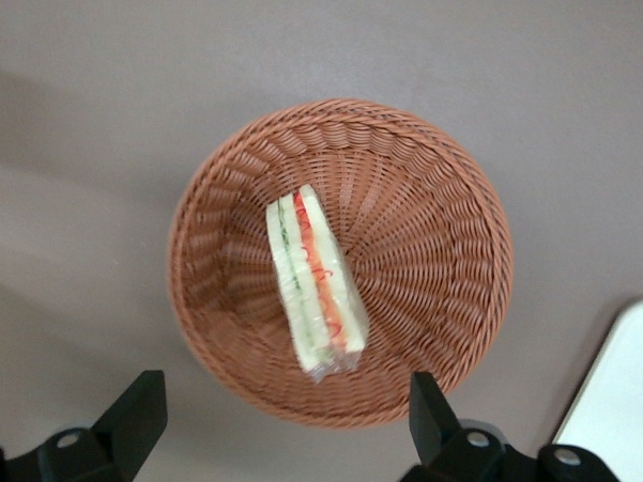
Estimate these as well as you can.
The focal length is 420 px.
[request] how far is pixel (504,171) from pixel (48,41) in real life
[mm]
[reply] Approx. 423 millimetres.
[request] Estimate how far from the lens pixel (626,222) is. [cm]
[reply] Approx. 38.5 centimetres.
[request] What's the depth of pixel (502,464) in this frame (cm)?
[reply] Approx. 9.7 centimetres.
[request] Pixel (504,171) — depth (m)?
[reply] Approx. 0.378 metres.
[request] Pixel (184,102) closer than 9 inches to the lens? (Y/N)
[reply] N.
